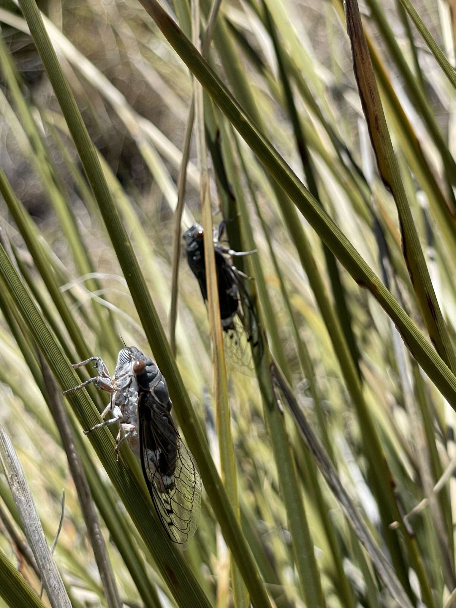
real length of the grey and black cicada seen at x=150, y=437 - 2.8 cm
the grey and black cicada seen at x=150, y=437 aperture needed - 0.9 cm
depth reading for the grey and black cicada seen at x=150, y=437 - 11.2 cm
